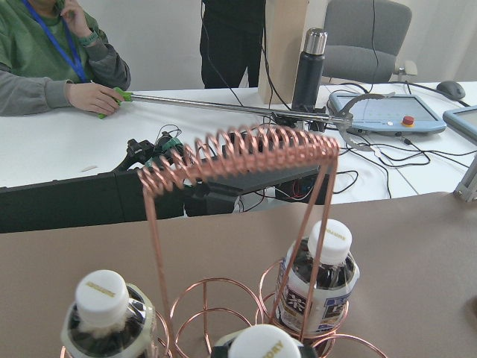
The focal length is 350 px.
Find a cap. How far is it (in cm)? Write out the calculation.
Pixel: (101, 292)
Opposite edges: (95, 271), (108, 325)
Size in pixels = sqrt((108 - 95)**2 + (325 - 271)**2) = 56 px
True size ~ 3.6 cm
Depth = focal length * true size / size in pixels = 350 * 3.6 / 56 = 22.5 cm
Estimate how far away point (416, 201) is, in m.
0.620
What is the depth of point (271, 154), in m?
0.145
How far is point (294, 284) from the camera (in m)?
0.295
